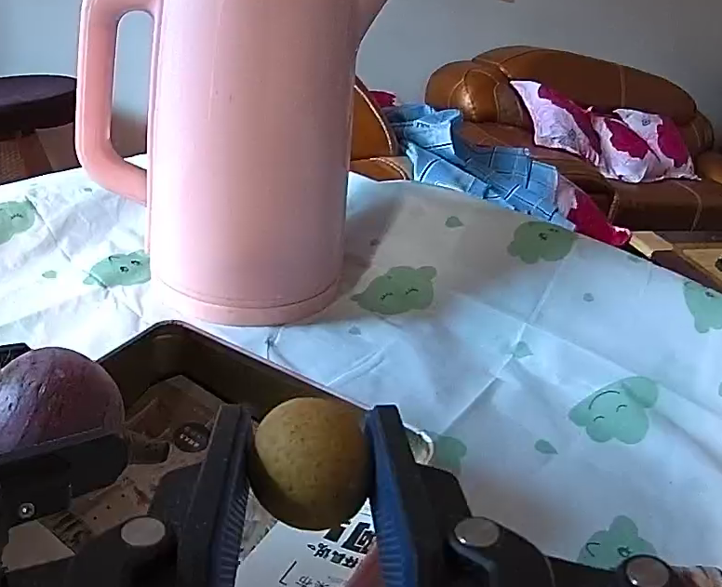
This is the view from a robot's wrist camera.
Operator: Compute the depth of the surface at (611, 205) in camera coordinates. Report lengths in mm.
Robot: 2168
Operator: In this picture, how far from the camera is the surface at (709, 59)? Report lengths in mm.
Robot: 3274
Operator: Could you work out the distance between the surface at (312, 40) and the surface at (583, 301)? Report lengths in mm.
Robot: 245
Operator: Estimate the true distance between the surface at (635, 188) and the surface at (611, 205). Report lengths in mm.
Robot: 242
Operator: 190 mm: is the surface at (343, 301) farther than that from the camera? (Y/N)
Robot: Y.
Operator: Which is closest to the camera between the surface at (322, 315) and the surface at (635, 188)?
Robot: surface at (322, 315)
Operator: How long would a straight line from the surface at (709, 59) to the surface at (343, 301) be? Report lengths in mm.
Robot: 4164
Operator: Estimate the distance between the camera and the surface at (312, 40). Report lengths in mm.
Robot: 293
